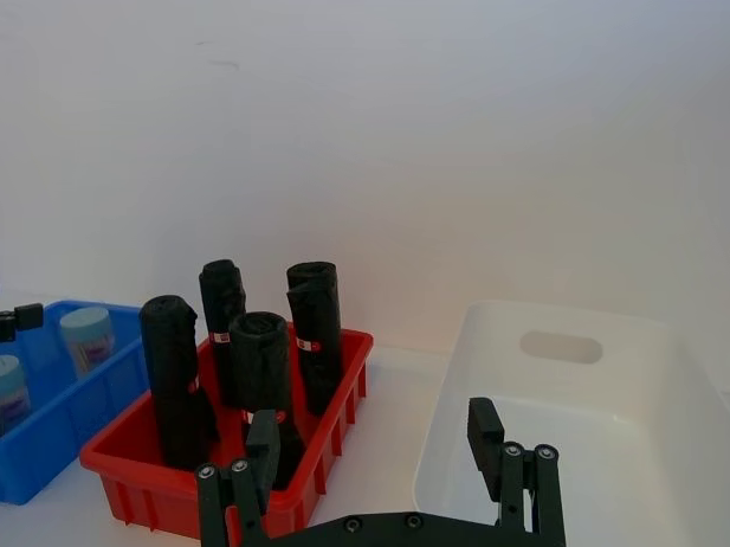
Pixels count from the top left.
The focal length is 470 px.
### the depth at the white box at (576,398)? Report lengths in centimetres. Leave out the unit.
47.8

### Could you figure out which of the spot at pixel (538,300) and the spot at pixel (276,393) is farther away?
spot at pixel (538,300)

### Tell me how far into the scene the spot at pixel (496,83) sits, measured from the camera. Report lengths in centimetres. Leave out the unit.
46.9

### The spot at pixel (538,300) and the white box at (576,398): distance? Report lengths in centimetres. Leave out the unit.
11.7

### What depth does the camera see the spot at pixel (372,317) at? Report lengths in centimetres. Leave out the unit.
61.5

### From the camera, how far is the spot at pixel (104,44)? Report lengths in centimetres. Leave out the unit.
57.3

